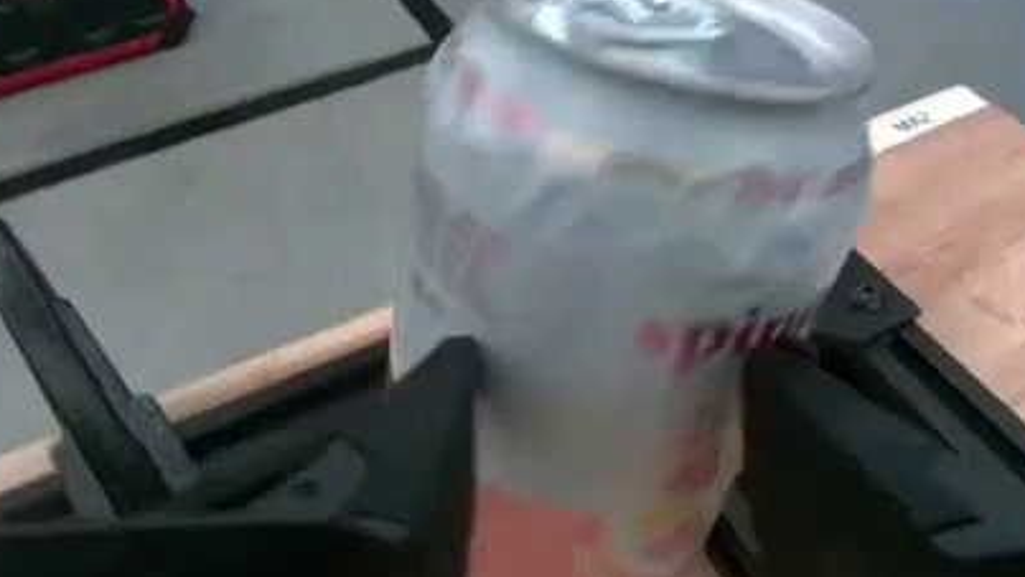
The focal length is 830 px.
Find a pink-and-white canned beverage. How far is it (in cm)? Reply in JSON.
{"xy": [634, 291], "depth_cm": 9.7}
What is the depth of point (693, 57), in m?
0.099
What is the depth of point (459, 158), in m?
0.099
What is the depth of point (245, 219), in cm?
140.7
